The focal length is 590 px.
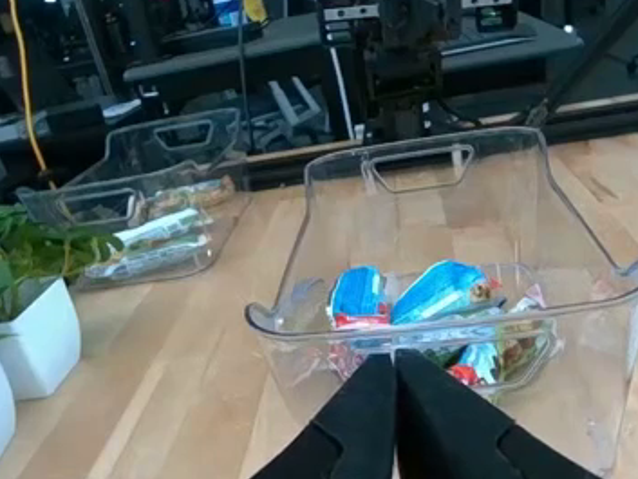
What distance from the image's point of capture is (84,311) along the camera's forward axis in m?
0.546

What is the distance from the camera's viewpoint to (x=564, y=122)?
72.6 cm

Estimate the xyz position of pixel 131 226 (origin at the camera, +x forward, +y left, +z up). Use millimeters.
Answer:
(570, 180, 11)

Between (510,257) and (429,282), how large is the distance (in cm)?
11.8

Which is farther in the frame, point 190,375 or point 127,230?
point 127,230

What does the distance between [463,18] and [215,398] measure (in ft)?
1.401

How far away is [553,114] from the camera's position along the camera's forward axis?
0.746 metres

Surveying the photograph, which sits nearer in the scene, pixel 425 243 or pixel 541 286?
pixel 541 286

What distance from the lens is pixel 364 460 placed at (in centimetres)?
6.3

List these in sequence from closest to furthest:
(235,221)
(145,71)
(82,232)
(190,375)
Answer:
(190,375) < (82,232) < (235,221) < (145,71)

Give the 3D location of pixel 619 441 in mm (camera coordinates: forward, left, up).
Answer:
(267, -143, -97)

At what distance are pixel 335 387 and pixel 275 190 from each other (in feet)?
1.822

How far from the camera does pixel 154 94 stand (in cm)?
111.5

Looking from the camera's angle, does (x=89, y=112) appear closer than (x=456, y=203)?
No

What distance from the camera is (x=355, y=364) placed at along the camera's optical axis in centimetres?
23.2

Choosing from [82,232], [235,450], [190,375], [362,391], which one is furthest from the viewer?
[82,232]

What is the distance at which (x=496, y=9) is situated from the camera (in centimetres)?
55.0

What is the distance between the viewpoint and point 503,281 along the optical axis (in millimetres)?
444

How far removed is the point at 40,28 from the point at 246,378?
2.772 metres

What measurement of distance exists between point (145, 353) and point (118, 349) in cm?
3.0

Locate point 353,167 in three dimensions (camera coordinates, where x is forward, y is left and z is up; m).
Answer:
(0.469, -0.028, 0.057)

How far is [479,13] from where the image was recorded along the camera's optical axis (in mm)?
554

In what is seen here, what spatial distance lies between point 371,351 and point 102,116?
78.98 inches
